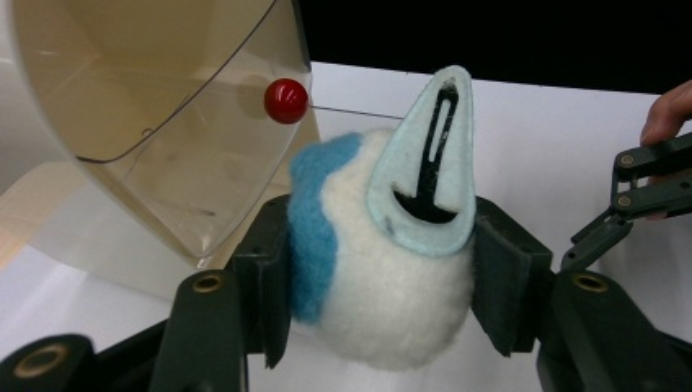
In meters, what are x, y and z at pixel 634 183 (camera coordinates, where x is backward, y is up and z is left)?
(-0.178, 0.006, -0.146)

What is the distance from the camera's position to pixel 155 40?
22.1cm

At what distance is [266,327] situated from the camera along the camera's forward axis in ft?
0.236

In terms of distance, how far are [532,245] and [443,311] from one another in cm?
2.4

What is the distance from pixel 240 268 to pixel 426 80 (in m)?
0.323

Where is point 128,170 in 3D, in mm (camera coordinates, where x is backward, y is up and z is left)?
(-96, 7, 59)

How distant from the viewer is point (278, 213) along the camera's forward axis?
9.1cm

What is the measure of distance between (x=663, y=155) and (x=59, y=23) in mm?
344

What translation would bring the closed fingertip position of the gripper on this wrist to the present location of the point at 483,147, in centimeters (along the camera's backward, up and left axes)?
(-18.0, 4.8, -10.5)

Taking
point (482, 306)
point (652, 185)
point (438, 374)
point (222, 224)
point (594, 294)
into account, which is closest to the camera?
point (594, 294)

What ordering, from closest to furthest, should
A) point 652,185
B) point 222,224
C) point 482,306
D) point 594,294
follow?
point 594,294
point 482,306
point 222,224
point 652,185

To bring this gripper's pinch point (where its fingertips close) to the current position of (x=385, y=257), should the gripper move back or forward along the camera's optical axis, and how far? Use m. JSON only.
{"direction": "back", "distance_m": 0.035}

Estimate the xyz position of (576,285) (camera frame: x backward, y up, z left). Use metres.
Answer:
(-0.066, -0.017, -0.043)

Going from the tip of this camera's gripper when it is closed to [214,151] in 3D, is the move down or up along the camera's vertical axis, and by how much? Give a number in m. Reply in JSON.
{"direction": "up", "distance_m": 0.023}

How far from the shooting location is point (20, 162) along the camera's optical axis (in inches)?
3.97

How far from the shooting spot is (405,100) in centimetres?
33.6

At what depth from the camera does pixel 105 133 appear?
248 mm

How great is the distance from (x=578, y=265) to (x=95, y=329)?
0.297m

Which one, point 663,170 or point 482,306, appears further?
point 663,170

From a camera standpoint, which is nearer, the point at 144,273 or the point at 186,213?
the point at 186,213

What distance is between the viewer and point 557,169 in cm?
27.3

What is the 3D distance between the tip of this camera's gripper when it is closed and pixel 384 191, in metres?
0.031

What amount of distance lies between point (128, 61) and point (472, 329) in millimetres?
287

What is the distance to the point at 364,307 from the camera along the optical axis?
7.8cm

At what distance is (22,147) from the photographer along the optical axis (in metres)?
0.092

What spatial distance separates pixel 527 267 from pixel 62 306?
1.001 ft
